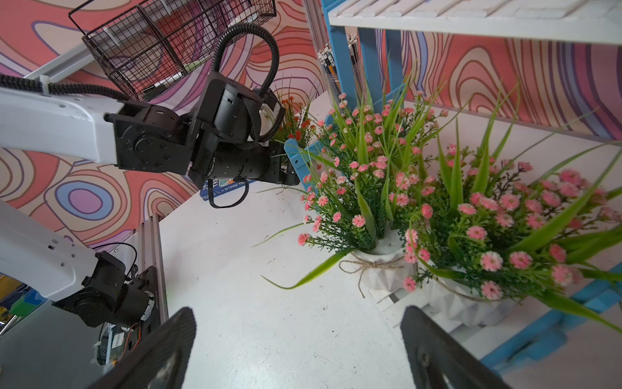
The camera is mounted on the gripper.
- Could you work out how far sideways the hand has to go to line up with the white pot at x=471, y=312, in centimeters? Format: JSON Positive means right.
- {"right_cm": 16.4}
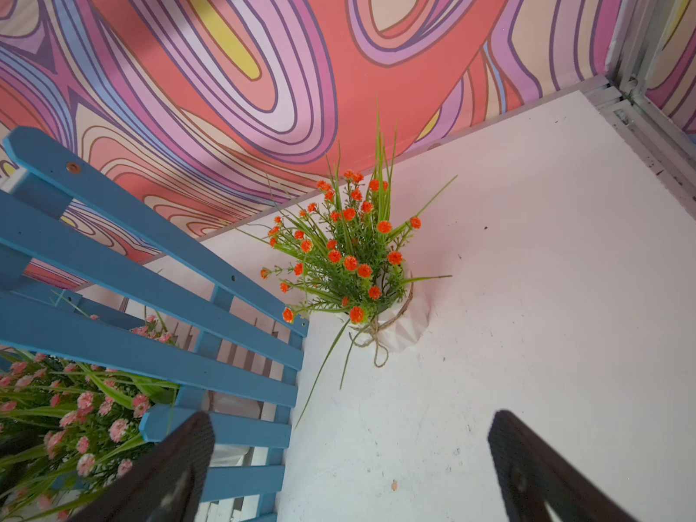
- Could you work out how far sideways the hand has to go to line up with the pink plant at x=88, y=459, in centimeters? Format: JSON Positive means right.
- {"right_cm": -19.7}
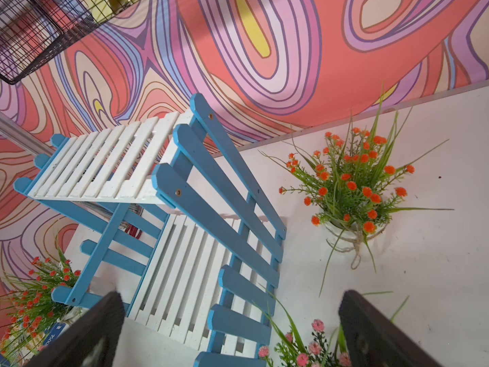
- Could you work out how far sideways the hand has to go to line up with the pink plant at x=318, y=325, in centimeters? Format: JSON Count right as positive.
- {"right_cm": 7.8}
